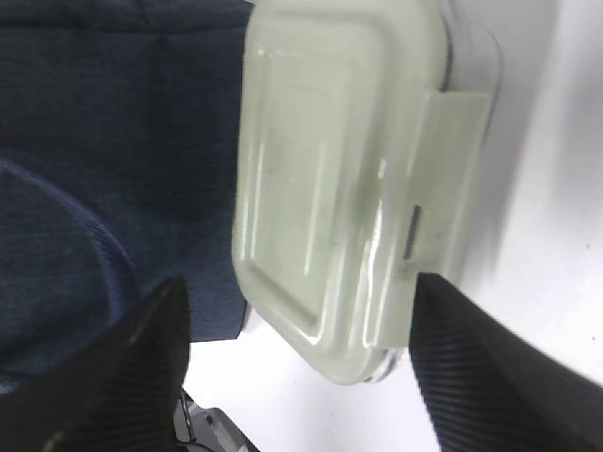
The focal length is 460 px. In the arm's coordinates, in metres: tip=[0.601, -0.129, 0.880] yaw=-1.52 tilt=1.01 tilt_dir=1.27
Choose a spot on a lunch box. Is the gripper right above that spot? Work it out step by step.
Lunch box: pixel (339, 180)
Going straight down, the gripper lands at: (424, 276)
Gap right in the picture ≈ -0.022 m
Gap up in the picture ≈ 0.030 m
Picture right, in the arm's axes = (cos(yaw), sin(yaw)) = (cos(-1.52), sin(-1.52)) = (0.051, -0.999)
Picture up, in the arm's axes = (-sin(yaw), cos(yaw)) = (0.999, 0.051)
Move = gap right · picture right + gap up · picture up = -0.022 · (0.051, -0.999) + 0.030 · (0.999, 0.051) = (0.029, 0.024) m
Goal = tip + move = (0.601, -0.129) + (0.029, 0.024) = (0.630, -0.105) m
Distance to move = √(0.029² + 0.024²) = 0.038 m
Lined up (within 0.02 m)? 0.038 ≥ 0.02, so no
